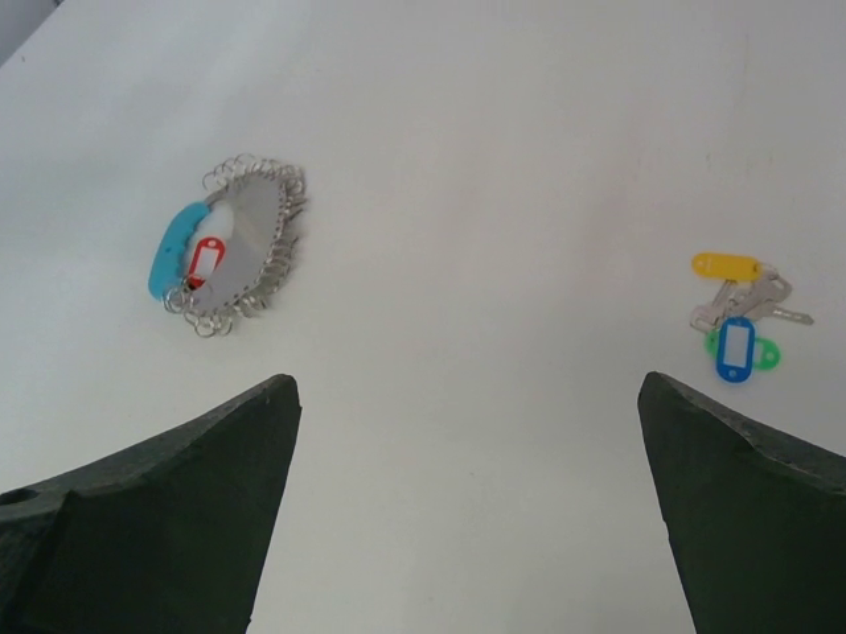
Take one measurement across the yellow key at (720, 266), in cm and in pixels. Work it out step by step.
True span ≈ 4.9 cm
Endpoints: (691, 263), (761, 272)
Span in pixels = √((761 − 691)² + (272 − 263)²) = 71 px
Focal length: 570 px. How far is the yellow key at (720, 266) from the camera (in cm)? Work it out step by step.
Distance = focal length × true span ÷ span in pixels = 570 × 4.9 ÷ 71 = 39.3 cm
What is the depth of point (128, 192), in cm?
55.5
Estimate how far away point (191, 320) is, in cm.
46.7
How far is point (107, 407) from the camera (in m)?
0.437
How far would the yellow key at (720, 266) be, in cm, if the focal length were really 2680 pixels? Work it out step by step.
Distance = focal length × true span ÷ span in pixels = 2680 × 4.9 ÷ 71 = 185.0 cm
